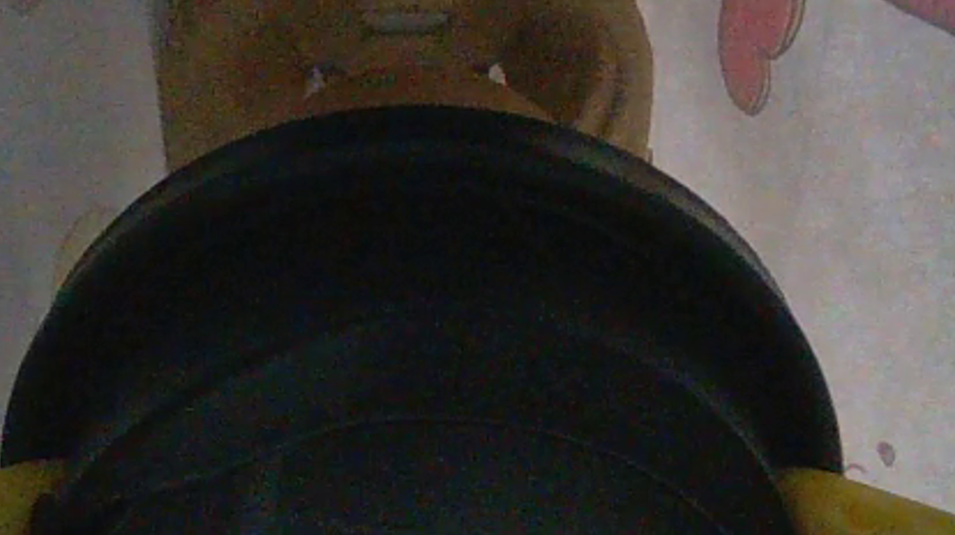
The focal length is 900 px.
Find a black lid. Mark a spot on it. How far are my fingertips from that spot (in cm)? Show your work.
Where the fingertips would meet: pixel (418, 522), depth ≈ 9.3 cm
Black lid: pixel (430, 402), depth ≈ 6.8 cm
Ahead = object depth − fingertip depth = 6.8 − 9.3 = -2.5 cm
Right of the fingertips ≈ 0.1 cm
Down from the fingertips ≈ -1.8 cm
Straight-line distance = √(ahead² + right² + down²) = √((-2.5)² + 0.1² + (-1.8)²) = 3.1 cm
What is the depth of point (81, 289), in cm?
8.4
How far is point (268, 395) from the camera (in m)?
0.068
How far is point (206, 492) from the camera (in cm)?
7.0
